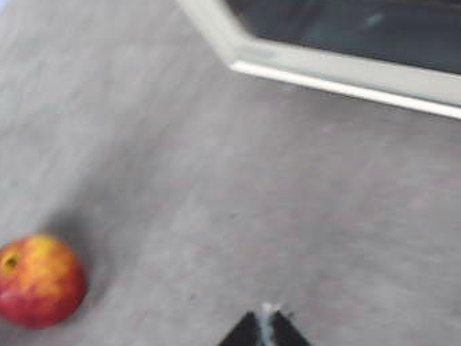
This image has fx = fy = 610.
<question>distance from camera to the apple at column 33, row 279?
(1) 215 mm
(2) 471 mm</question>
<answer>2</answer>
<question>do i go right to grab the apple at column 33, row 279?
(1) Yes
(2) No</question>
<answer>2</answer>
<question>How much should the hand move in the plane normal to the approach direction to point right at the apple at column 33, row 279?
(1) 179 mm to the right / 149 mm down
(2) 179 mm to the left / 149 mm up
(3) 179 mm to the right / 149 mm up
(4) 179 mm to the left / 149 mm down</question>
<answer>4</answer>
